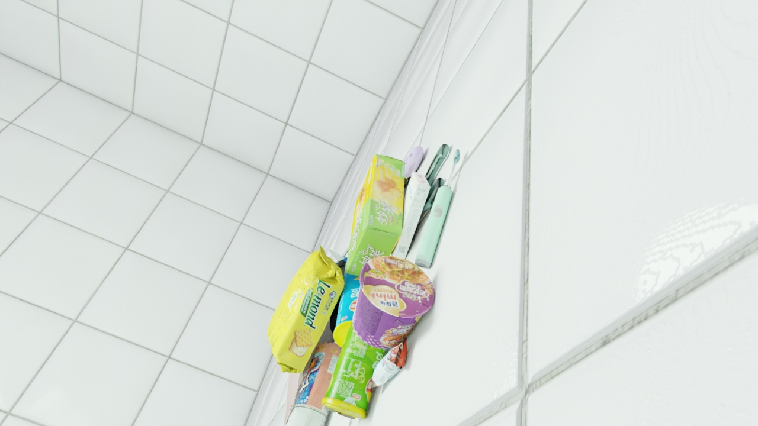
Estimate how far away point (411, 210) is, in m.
1.02
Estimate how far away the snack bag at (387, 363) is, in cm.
78.1
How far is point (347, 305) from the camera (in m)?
1.04
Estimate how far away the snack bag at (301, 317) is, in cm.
112.6
